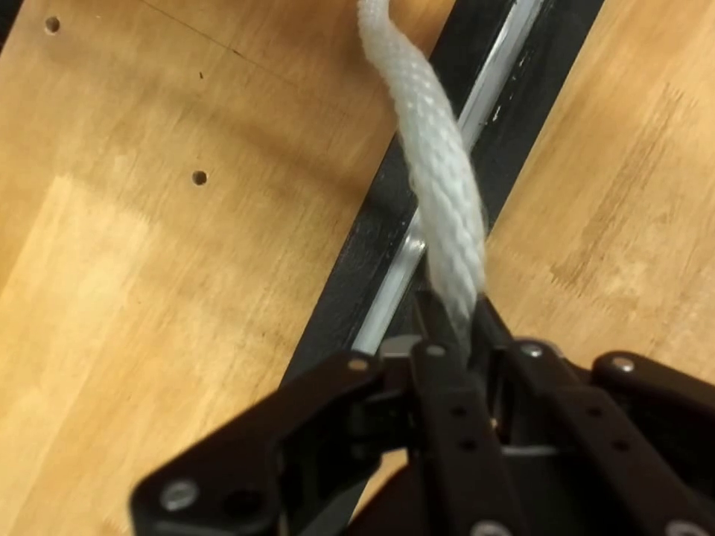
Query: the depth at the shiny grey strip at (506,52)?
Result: 28.0 cm.
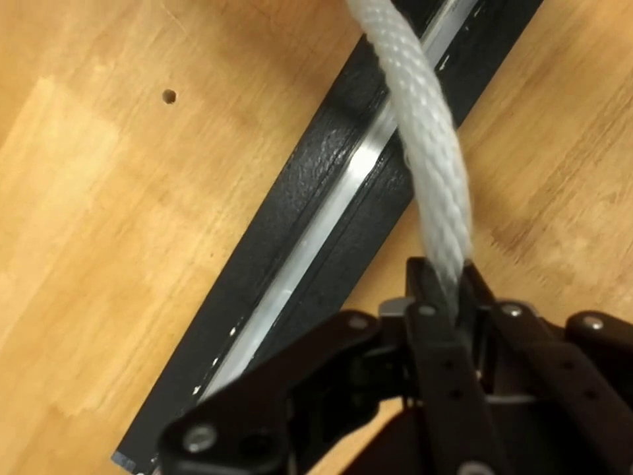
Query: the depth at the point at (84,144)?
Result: 35.1 cm.
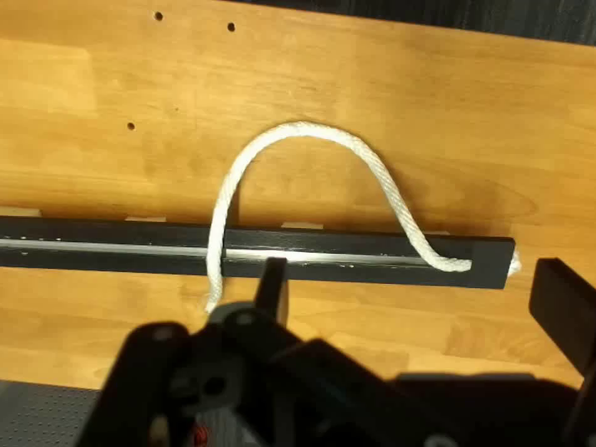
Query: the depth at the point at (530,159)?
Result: 54.0 cm.
